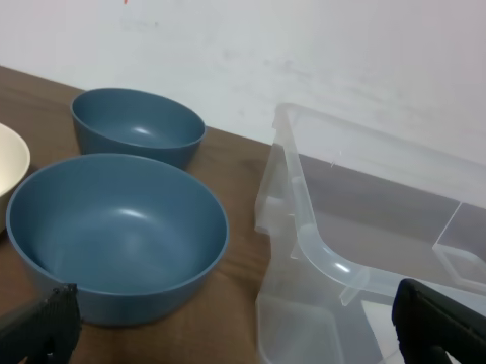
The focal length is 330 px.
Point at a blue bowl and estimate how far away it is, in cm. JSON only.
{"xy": [115, 237], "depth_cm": 31.5}
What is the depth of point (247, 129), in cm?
60.6
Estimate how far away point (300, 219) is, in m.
0.202
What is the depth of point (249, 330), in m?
0.278
